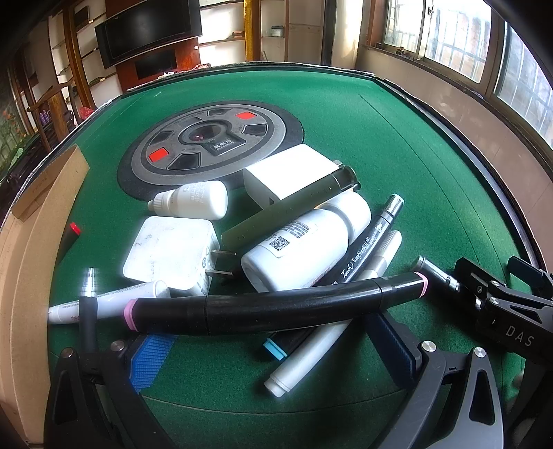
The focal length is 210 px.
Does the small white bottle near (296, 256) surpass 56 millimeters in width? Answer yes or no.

No.

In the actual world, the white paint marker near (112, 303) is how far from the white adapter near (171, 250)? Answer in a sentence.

The straight-line distance between the white paint marker near (112, 303) and the white adapter near (171, 250) is 0.047 meters.

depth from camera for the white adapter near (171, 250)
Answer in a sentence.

The white adapter near (171, 250) appears at a camera distance of 0.111 meters.

